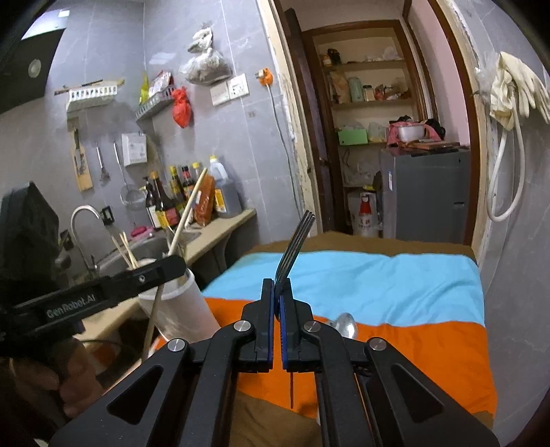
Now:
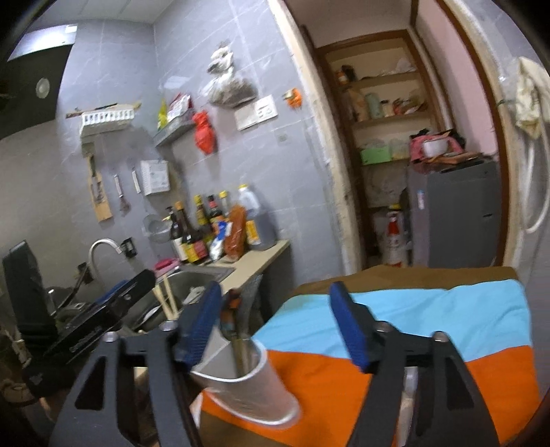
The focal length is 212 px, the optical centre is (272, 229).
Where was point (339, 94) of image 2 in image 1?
[321, 76]
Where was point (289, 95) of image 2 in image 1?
[261, 74]
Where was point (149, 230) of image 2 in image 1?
[126, 200]
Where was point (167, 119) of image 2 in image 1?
[149, 95]
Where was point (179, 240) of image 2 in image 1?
[153, 208]
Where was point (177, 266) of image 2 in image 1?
[151, 233]
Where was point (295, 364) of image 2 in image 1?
[235, 311]
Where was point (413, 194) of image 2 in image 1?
[385, 176]
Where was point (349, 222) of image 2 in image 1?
[310, 194]
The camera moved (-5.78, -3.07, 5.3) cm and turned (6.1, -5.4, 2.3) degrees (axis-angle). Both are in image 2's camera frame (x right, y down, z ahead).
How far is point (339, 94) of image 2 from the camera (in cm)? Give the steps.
In image 1: (321, 76)
Lens distortion: too large to triangulate
Depth ~ 152.9 cm
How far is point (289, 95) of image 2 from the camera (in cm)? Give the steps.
In image 1: (261, 74)
Lens distortion: too large to triangulate
Depth ~ 59.1 cm
